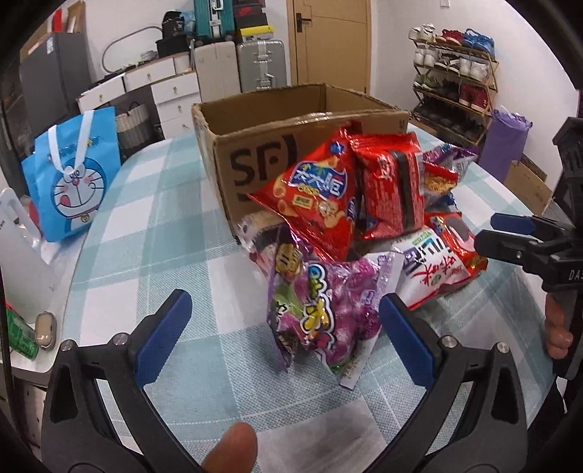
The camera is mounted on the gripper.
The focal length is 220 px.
Does the teal-and-white checked cloth at (153, 218) appear deeper in the image than the red chip bag at (313, 197)?
=> yep
Is pixel (252, 231) less than 0.08 m from the camera?
=> nope
Now determine: the open cardboard box at (292, 120) or the purple candy bag at (324, 309), which is farther from the camera?
=> the open cardboard box
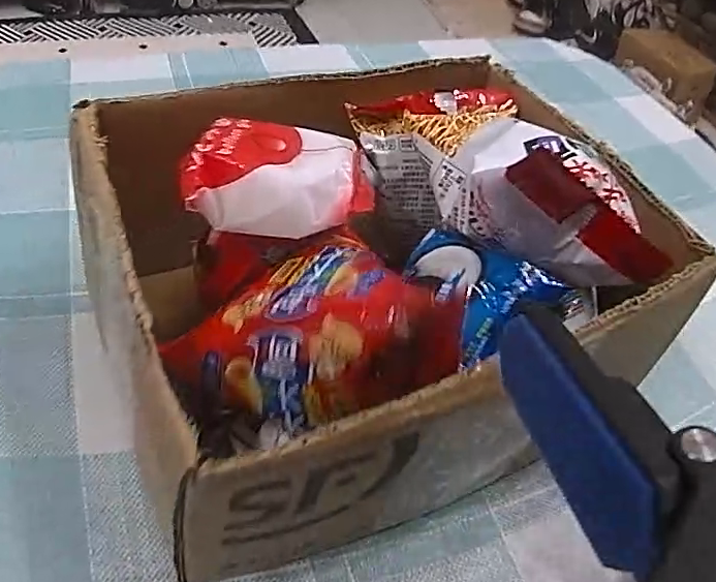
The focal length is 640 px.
Does pixel (137, 64) appear deeper in the image than the cardboard box at (306, 499)?
=> yep
Is pixel (250, 547) less than 0.3 m from the camera?
=> yep
Now determine: pixel (457, 403) or pixel (706, 456), which is farther from the camera?
=> pixel (457, 403)
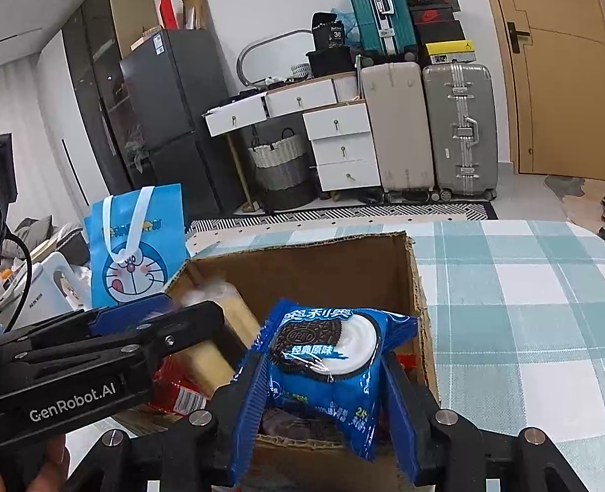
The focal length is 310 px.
Does pixel (499, 188) appear deeper in the image than the blue cookie pack at (333, 359)?
=> yep
Is pixel (419, 355) less than 0.25 m from the camera?
=> yep
Now determine: pixel (241, 133) or pixel (482, 287), which is farther from the camera?
=> pixel (241, 133)
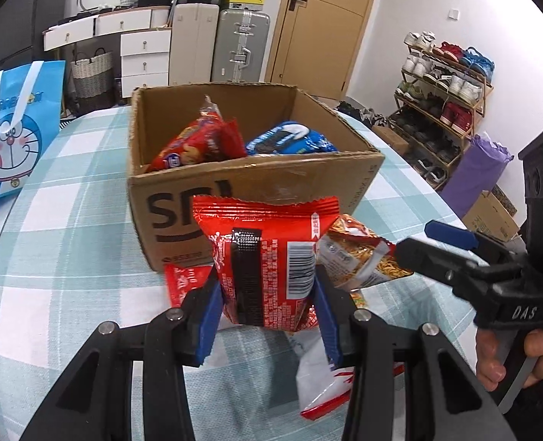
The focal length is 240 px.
Does pixel (435, 133) appear deeper in the image than the red snack packet at (268, 256)?
=> yep
Is the red biscuit pack at (195, 149) less than 0.06 m from the camera?
=> nope
Now determine: the blue cookie pack at (291, 143) or pixel (202, 300), which is farther from the camera?
=> the blue cookie pack at (291, 143)
